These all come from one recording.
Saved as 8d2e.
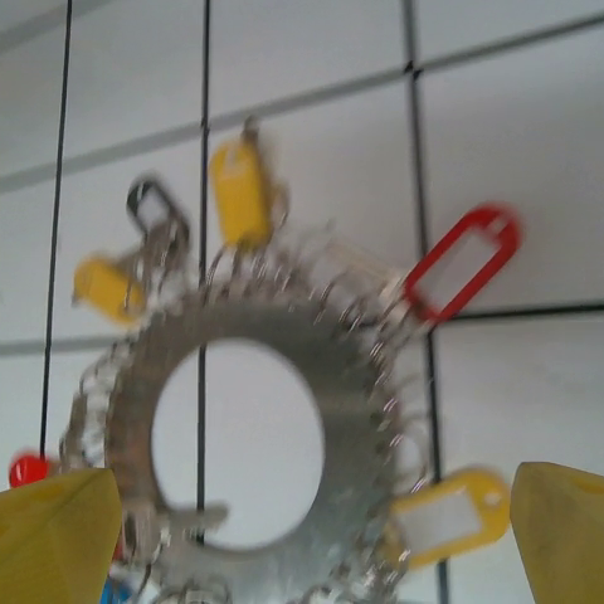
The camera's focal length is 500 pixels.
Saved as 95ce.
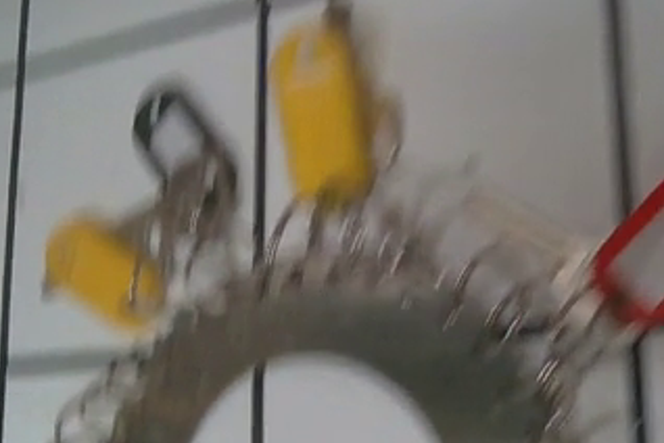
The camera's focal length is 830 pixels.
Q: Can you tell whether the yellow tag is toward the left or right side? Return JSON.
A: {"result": "left"}
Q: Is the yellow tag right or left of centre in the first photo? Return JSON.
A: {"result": "left"}
